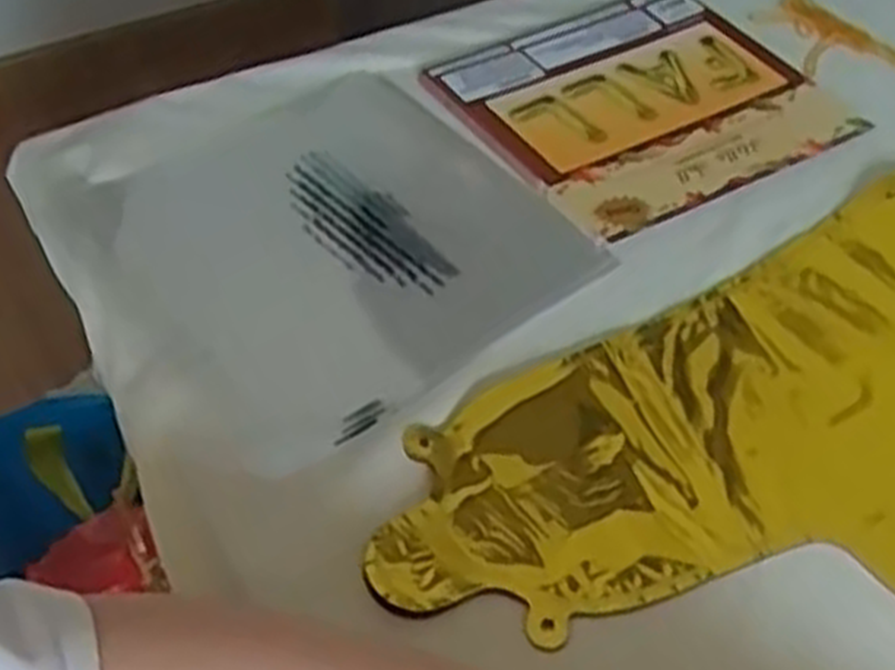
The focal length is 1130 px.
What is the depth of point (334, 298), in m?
0.549
